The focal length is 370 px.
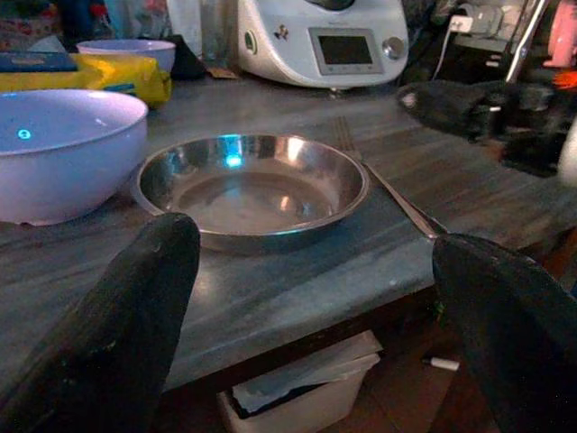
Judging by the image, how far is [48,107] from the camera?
27.5 cm

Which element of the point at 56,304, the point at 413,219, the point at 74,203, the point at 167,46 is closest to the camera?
the point at 56,304

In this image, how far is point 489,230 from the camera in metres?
0.26

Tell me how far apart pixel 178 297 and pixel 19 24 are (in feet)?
1.95

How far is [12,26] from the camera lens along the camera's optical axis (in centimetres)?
47.9

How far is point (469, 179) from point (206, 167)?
233mm

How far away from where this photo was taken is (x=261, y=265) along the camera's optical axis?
21.5 cm

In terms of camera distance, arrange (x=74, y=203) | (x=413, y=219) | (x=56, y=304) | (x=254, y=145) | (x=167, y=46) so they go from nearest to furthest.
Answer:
1. (x=56, y=304)
2. (x=74, y=203)
3. (x=413, y=219)
4. (x=254, y=145)
5. (x=167, y=46)

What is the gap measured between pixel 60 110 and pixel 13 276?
0.472ft

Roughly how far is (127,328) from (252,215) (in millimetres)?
200

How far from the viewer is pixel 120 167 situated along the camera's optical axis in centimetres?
22.3

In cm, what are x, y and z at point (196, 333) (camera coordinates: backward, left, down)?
(-17.3, 4.7, 5.6)

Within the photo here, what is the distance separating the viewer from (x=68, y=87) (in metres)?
0.37

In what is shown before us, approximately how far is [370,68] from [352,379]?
589mm

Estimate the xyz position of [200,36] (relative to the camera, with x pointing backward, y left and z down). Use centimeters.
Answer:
(-66.2, 17.3, -33.0)

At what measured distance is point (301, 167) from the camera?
302mm

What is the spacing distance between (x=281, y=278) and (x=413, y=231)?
4.11 inches

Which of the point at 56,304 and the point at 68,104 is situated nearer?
the point at 56,304

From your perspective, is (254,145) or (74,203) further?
(254,145)

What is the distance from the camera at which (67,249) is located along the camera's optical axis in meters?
0.22

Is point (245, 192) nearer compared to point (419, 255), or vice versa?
point (419, 255)

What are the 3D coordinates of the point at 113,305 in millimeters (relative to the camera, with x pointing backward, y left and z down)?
(-61, 31, 15)

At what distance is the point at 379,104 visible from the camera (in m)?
0.55
